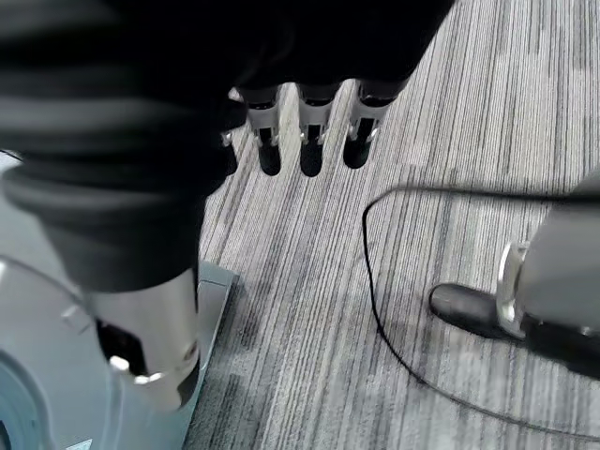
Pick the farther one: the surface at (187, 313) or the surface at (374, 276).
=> surface at (374, 276)
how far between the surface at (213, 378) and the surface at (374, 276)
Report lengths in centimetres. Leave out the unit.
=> 35.4
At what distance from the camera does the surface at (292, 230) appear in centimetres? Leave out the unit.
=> 60.5
